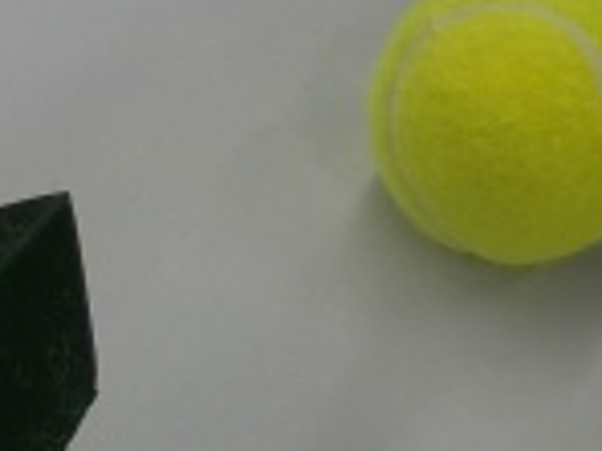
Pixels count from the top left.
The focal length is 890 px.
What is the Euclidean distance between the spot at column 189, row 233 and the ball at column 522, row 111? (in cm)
Somewhere around 8.4 centimetres.
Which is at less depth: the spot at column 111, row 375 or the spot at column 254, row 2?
I'd say the spot at column 111, row 375.
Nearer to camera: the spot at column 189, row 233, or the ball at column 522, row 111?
Pretty sure it's the ball at column 522, row 111.
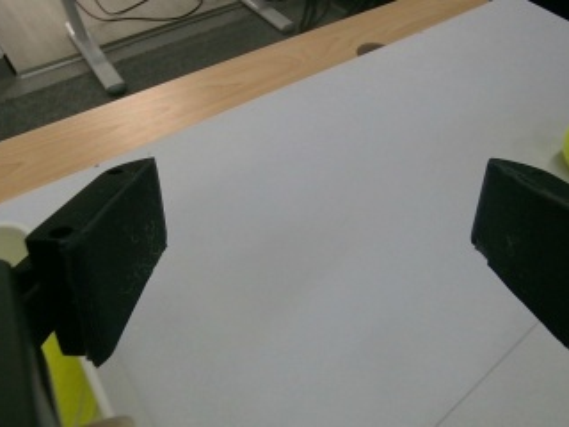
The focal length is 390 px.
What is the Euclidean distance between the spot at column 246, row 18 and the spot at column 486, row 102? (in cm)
Somewhere around 174.3 centimetres.
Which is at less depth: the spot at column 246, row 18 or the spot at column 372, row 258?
I'd say the spot at column 372, row 258.
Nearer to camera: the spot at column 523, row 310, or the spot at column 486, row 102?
Pretty sure it's the spot at column 523, row 310.
